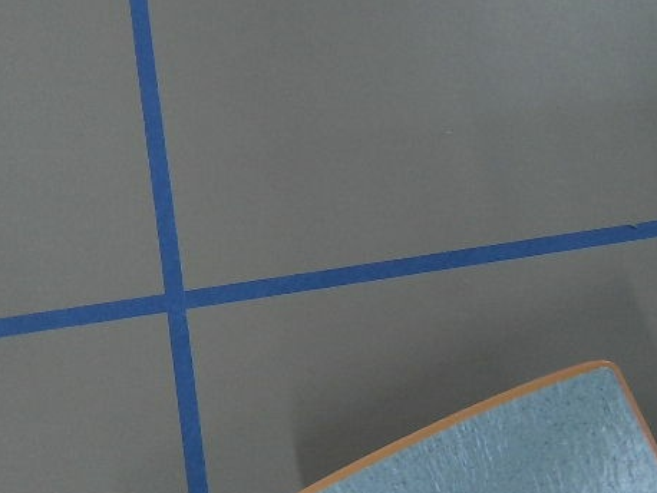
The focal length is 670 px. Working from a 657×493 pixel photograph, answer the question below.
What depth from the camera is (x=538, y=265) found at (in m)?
0.39

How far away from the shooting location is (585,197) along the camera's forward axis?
1.293ft

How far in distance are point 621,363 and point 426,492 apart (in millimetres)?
150

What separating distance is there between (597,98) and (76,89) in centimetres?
31.0

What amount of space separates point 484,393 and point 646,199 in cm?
15.5

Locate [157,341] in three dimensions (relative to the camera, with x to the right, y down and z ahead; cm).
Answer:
(-9.3, 5.2, 36.6)

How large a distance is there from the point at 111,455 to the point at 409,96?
10.29 inches

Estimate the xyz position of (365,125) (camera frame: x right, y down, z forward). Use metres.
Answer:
(0.022, -0.072, 0.394)

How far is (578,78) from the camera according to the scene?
16.03 inches

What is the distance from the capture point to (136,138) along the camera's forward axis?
385mm

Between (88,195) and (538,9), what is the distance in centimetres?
29.4

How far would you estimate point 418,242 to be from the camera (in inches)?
15.11

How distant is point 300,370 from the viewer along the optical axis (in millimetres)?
367

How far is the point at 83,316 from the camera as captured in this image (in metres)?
0.37

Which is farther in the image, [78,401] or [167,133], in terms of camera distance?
[167,133]

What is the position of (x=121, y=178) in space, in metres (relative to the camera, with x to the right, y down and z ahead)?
(-0.116, -0.038, 0.380)

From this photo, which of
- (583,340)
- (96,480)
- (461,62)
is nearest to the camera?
(96,480)

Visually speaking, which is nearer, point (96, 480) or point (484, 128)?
point (96, 480)

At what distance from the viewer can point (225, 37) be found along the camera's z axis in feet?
1.31

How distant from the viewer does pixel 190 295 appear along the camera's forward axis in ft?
1.22

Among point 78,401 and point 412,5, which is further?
point 412,5

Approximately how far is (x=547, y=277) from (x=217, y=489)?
0.22m

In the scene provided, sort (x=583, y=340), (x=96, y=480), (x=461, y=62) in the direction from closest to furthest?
1. (x=96, y=480)
2. (x=583, y=340)
3. (x=461, y=62)
